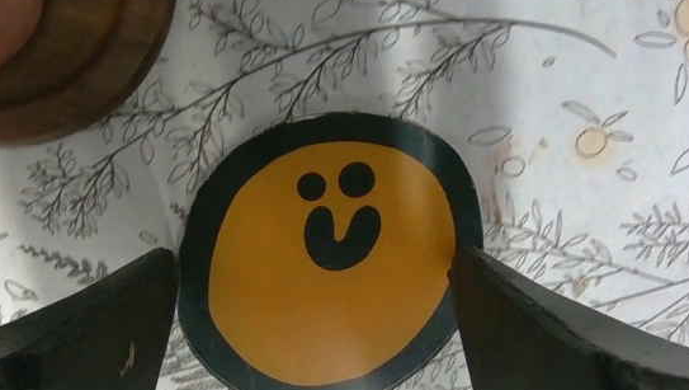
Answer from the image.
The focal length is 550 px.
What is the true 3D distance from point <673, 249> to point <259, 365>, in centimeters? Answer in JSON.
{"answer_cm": 12.5}
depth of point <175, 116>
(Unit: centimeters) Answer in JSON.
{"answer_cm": 14.0}
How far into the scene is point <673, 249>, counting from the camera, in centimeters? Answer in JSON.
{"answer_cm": 16.4}
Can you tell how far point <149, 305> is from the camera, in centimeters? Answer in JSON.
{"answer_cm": 12.3}
